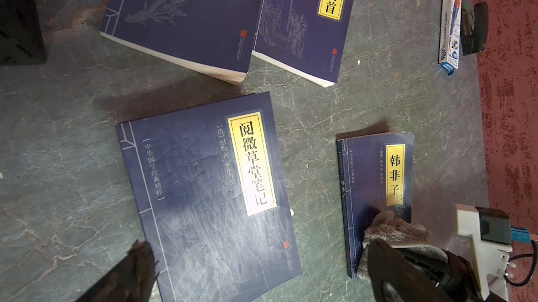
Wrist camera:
The cover near (183, 6) lies roughly 212 millimetres from the fingertips.
The yellow title label near (245, 125) lies roughly 118 millimetres from the fingertips.
The book near (203, 156) lies roughly 113 millimetres from the fingertips.
